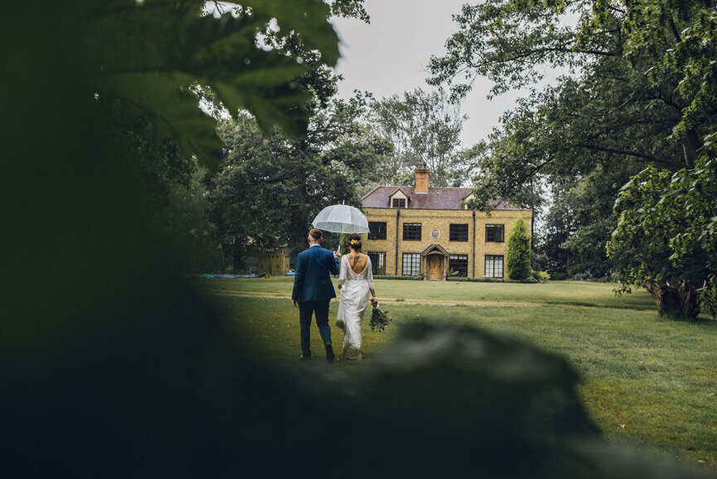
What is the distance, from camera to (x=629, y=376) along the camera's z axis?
8584 mm

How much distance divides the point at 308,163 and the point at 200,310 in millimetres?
30428

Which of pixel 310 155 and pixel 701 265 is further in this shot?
pixel 310 155

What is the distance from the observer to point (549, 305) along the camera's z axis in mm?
19131

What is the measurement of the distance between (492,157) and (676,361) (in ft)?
28.6

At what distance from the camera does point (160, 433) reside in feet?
1.12

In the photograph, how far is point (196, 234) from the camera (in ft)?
1.49

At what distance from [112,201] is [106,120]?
68 millimetres

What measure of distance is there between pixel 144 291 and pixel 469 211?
150 ft

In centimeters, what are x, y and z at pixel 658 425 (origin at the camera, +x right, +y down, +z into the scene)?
(344, 214, 606)

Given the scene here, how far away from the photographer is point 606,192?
2100 cm

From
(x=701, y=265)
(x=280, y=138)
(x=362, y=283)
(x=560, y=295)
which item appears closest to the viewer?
(x=280, y=138)

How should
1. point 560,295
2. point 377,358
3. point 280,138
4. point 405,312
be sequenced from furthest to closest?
point 560,295 → point 405,312 → point 377,358 → point 280,138

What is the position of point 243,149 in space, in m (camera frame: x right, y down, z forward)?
(-6.07, -4.73, 26.90)

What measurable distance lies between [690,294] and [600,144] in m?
5.32

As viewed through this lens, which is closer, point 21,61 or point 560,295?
point 21,61

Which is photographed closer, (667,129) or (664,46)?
(664,46)

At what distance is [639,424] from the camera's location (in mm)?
6036

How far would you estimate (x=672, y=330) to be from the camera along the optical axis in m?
13.4

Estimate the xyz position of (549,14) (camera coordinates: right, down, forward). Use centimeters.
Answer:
(598, -707, 1629)

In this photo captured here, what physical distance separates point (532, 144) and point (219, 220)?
55.2 feet

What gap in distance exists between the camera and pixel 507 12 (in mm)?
15226

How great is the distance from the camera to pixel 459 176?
190 ft
